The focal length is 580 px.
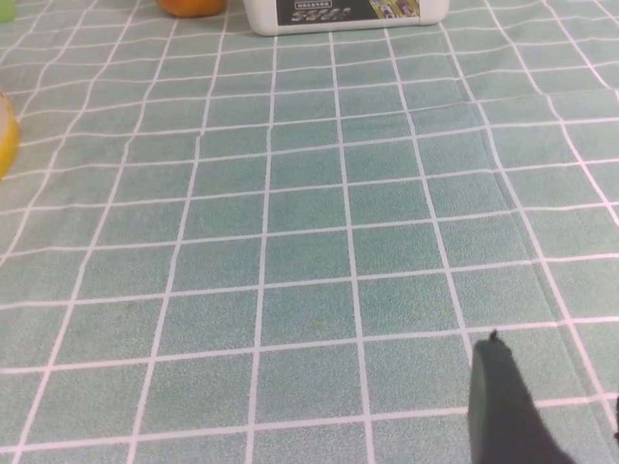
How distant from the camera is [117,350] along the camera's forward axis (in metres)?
0.29

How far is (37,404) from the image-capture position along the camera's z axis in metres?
0.27

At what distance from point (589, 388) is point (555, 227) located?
10.0cm

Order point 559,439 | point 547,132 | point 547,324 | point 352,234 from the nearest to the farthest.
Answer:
point 559,439, point 547,324, point 352,234, point 547,132

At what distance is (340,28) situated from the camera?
0.51 m

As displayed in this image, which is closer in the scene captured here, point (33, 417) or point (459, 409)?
point (459, 409)

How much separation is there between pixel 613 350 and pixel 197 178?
0.26m

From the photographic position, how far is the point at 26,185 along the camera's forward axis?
1.317 ft

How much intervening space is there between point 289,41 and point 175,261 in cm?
26.8

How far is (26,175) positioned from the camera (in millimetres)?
411

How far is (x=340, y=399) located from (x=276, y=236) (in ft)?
0.37

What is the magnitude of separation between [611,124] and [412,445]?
262mm

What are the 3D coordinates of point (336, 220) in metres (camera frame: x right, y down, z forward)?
(0.016, -0.006, 0.333)

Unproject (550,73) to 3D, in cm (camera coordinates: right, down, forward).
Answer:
(17.8, -11.7, 42.9)

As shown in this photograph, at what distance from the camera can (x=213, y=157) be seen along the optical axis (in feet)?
1.30

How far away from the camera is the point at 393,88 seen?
1.423 ft

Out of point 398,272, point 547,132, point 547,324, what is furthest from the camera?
point 547,132

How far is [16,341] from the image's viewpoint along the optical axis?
0.30 meters

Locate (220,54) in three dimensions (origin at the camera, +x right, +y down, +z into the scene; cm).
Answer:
(-7.6, -15.4, 51.4)

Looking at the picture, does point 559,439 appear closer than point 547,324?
Yes

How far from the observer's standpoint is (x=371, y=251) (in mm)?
311

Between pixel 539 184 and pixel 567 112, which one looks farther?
pixel 567 112

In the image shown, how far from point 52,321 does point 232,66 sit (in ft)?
0.89
